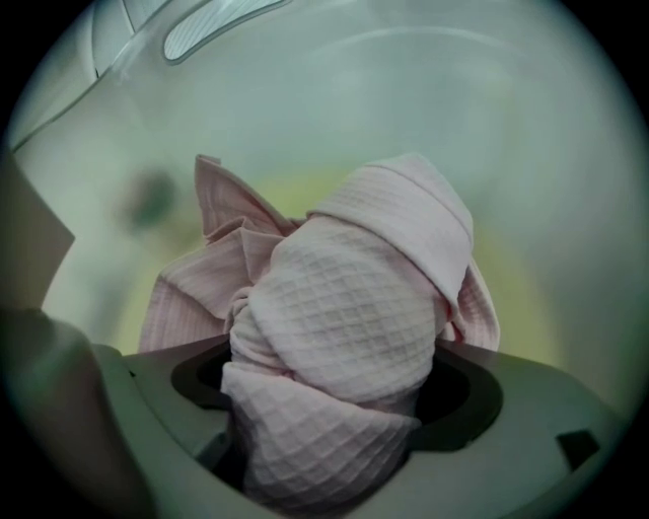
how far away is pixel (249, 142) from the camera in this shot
About 33.9 cm.
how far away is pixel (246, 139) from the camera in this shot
About 33.7 cm.
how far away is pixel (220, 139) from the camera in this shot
About 37.2 cm.
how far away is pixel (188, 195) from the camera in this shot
About 28.5 cm.
